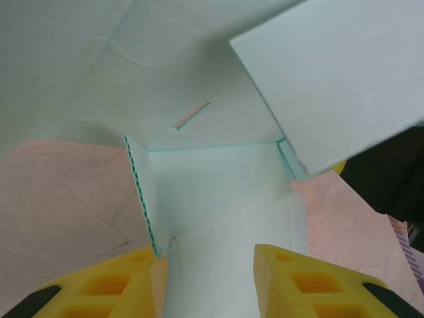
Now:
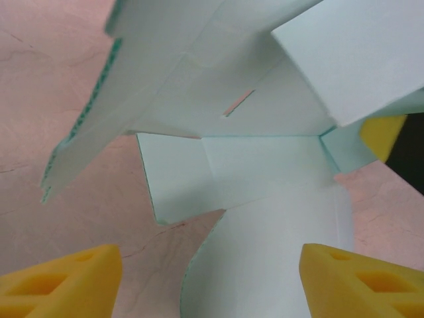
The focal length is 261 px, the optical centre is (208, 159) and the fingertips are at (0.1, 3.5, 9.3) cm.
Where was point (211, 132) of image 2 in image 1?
[160, 146]
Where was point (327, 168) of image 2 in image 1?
[284, 175]
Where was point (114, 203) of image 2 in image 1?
[40, 224]
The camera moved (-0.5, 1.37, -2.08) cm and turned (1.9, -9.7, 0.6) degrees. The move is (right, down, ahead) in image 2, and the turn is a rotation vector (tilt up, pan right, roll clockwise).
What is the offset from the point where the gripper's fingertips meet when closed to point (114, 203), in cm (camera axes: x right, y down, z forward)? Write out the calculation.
In image 1: (40, 224)
Lens distortion: small
Corrected for the turn = (40, 224) rotated by (-1.9, 9.7, -0.6) degrees = (96, 229)
Shift in y = 229 - 203 = 26 px
Pixels from centre = 229 - 159 = 70 px
Depth = (focal length * move down - pixels from centre * move ahead) / shift = (261 * 1.37 - 70 * (-2.08)) / 26 = (357.57 - (-145.6)) / 26 = 503.17 / 26 = 19.4 cm
Right of the camera = (x - centre x) * depth / focal length = (114 - 208) * 19.4 / 261 = -7.0 cm
Down from the camera = (y - centre y) * depth / focal length = (203 - 159) * 19.4 / 261 = 3.3 cm
Offset = (right, down, depth) - fingertips = (-7.0, 3.3, 19.4) - (0.1, 3.5, 9.3) = (-7.1, -0.2, 10.1) cm
Between the fingers? no
